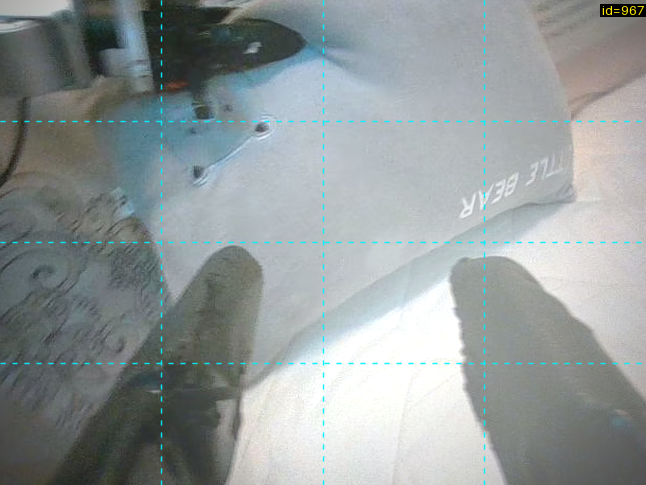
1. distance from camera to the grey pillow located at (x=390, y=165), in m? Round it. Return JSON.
{"value_m": 0.32}
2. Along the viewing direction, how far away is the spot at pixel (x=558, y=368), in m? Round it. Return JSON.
{"value_m": 0.06}
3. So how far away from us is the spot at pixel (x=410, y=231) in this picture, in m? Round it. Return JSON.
{"value_m": 0.34}
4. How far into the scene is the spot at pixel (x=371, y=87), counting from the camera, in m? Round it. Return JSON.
{"value_m": 0.32}
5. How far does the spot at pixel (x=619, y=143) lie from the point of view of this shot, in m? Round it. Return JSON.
{"value_m": 0.51}
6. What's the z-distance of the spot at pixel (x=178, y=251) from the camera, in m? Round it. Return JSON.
{"value_m": 0.31}
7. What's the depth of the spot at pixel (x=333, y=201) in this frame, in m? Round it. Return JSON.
{"value_m": 0.31}
